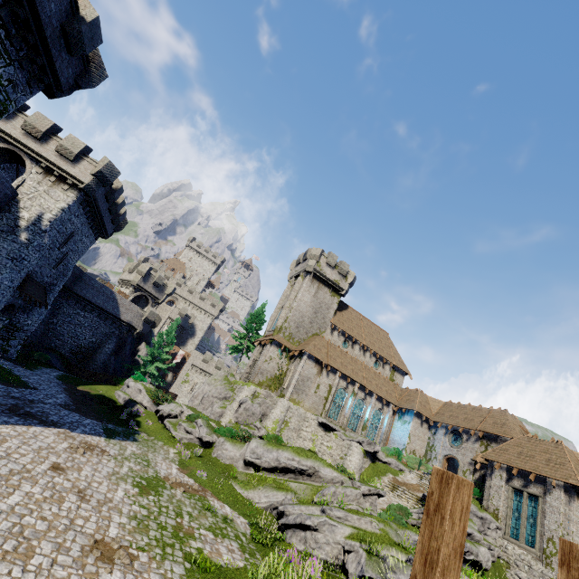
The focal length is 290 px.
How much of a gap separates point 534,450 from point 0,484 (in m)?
33.9

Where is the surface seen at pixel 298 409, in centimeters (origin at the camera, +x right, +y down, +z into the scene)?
(103, 1304, 3150)

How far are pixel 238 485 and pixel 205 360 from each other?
43.2 meters

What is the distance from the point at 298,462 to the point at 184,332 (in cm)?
5144

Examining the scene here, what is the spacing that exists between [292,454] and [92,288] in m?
31.9

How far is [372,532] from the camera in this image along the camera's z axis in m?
14.0

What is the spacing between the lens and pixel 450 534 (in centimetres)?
326

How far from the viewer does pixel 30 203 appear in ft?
70.7

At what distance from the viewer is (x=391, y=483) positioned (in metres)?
27.0

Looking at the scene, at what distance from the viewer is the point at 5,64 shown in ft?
39.4

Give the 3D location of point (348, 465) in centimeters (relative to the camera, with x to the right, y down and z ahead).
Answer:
(554, 1646, 2708)

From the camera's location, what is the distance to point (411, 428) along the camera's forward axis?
112 feet

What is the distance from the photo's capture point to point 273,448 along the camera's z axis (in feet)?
66.6

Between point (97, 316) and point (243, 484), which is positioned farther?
point (97, 316)

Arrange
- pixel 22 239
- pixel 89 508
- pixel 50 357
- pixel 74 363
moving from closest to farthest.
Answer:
pixel 89 508 < pixel 22 239 < pixel 50 357 < pixel 74 363

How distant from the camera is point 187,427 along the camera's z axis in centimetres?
2220

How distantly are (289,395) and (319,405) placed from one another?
4091 millimetres

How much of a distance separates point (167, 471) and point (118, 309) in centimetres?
2906

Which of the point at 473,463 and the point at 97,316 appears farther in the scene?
the point at 97,316

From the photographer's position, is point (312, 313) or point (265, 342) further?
point (312, 313)

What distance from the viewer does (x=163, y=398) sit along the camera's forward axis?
2647 cm

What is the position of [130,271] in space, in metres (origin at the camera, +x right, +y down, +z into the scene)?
(-25.23, -2.80, 46.00)

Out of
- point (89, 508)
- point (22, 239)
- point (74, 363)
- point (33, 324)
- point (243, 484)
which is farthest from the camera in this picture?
point (74, 363)
